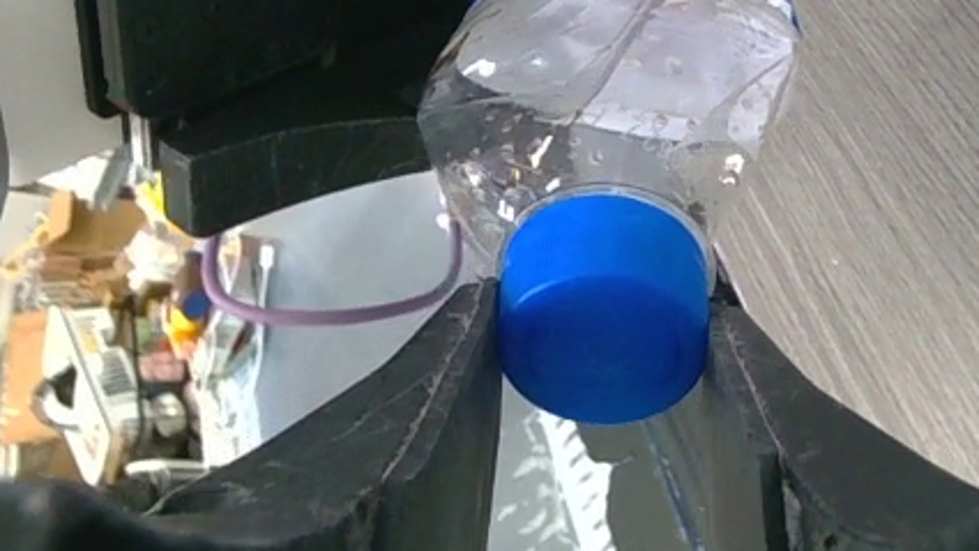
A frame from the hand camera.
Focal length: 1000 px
Which is nearer to bumping into the top border of the picture: the blue cap at pixel (606, 289) or the bottle at pixel (613, 72)?
Answer: the bottle
If you crop this photo a little at a time from the top edge, which of the blue cap at pixel (606, 289) or the bottle at pixel (613, 72) gets cut off first?
Answer: the bottle
